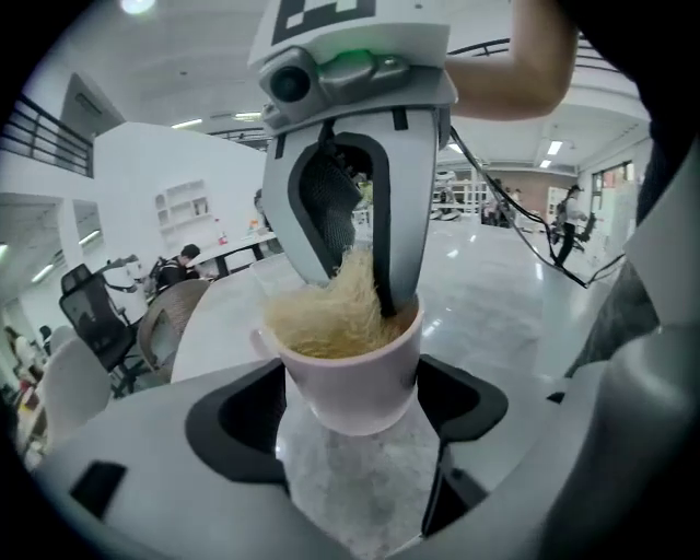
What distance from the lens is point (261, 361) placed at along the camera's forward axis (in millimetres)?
160

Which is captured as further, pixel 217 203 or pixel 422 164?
pixel 217 203

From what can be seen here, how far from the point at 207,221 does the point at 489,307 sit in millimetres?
3510

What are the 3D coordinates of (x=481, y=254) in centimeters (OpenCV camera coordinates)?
(31.9, -6.0, 34.2)

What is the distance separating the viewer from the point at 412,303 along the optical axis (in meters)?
0.095

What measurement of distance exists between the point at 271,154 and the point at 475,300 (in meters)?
0.282

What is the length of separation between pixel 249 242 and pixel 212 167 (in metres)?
2.521

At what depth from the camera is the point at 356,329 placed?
0.246 ft

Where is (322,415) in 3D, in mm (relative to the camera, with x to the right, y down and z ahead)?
(-17, 77, 77)

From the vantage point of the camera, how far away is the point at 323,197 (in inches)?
4.08

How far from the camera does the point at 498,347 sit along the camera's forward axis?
0.129m

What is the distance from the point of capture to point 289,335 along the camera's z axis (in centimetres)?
6.4

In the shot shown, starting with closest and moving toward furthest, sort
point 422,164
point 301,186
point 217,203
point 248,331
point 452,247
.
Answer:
1. point 422,164
2. point 301,186
3. point 248,331
4. point 452,247
5. point 217,203

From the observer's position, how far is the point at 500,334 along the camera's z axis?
0.141m

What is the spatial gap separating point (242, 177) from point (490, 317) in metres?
3.619

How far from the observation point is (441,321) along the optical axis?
0.182 metres

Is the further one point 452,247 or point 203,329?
point 452,247
